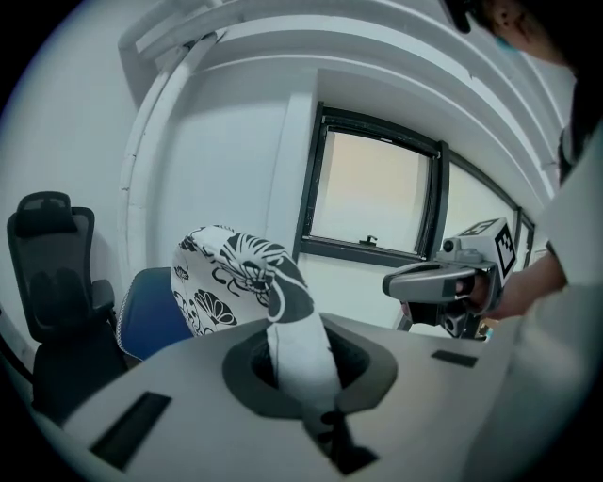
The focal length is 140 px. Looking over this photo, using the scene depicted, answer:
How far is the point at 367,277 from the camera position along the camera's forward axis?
0.887 metres

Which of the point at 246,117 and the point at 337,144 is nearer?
the point at 246,117

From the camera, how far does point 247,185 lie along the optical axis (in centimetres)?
54.8

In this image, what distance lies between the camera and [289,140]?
0.488 meters

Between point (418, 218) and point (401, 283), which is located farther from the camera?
point (418, 218)

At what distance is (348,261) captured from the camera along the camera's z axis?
88.2 centimetres

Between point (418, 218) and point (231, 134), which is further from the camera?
point (418, 218)

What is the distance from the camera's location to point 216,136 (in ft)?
1.715

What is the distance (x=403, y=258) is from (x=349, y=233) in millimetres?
403

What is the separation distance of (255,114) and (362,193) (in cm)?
72.8

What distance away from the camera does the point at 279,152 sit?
0.500 meters

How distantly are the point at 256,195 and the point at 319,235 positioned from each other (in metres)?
0.477

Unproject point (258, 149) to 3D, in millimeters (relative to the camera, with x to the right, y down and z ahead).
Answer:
(-181, -386, 522)

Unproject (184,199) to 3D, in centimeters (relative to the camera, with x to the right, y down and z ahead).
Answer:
(-58.8, -21.1, 57.8)

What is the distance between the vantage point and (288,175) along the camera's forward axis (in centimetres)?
50.9

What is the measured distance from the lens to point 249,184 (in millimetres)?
547

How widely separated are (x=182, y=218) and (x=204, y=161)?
0.307 metres
